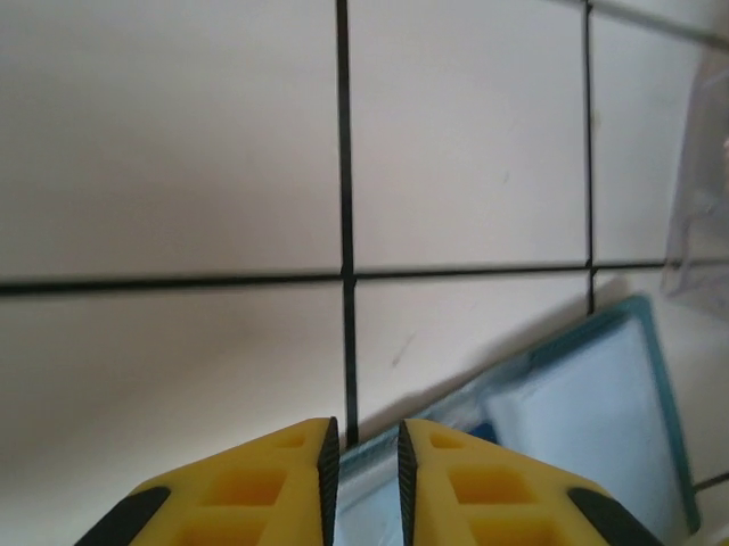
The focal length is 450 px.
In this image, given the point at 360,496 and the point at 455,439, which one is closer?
the point at 455,439

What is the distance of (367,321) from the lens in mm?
131

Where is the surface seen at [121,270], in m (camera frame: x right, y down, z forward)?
(-0.056, -0.001, 0.105)

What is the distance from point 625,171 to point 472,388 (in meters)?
0.109

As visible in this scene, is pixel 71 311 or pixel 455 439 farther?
pixel 71 311

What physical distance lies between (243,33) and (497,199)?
9.2cm

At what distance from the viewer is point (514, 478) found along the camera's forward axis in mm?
68

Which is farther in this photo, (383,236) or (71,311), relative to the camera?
(383,236)

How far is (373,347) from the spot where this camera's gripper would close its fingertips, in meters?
0.041

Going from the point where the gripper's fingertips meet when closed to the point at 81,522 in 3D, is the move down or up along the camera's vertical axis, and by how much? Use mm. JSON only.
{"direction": "down", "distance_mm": 22}

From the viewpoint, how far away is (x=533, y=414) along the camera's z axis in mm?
158

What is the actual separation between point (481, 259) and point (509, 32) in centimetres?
7.9

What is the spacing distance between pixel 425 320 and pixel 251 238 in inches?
2.29

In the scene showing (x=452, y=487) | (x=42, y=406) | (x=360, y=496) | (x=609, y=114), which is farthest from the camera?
(x=609, y=114)

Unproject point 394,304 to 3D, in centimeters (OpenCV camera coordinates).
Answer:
(1.0, 0.9, 13.5)

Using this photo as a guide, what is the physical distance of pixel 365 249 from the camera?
131mm

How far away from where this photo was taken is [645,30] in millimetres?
182

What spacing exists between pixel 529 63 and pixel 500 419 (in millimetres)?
123

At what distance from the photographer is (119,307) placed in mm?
104

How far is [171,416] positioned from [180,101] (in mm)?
77

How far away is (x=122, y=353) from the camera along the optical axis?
0.105 meters

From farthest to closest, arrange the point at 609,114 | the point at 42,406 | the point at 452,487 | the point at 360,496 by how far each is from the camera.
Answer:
the point at 609,114 → the point at 360,496 → the point at 42,406 → the point at 452,487

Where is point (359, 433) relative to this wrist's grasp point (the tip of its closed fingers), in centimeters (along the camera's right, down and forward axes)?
(-0.2, 1.2, 3.7)

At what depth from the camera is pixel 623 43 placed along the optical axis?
6.93 inches

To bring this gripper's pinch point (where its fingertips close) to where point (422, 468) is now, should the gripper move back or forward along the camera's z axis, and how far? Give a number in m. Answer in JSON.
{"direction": "back", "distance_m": 0.025}

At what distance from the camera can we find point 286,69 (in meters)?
0.120

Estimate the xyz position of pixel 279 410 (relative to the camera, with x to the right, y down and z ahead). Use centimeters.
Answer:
(-2.2, 3.6, 12.1)
